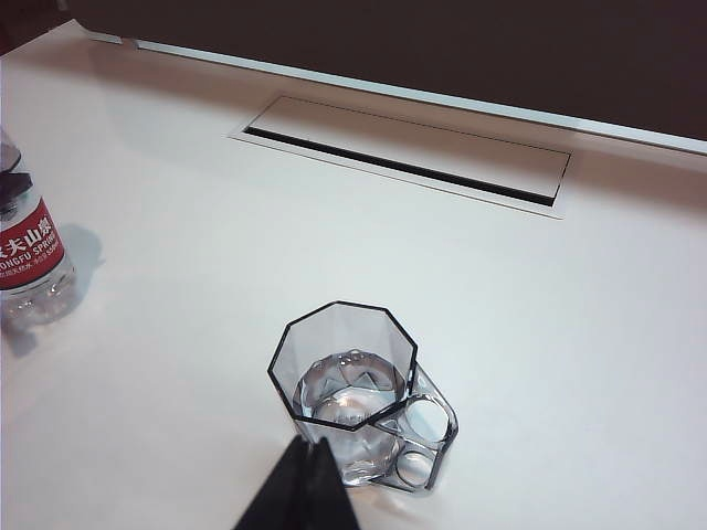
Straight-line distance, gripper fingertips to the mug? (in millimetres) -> 254 mm
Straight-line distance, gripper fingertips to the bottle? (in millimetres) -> 383 mm
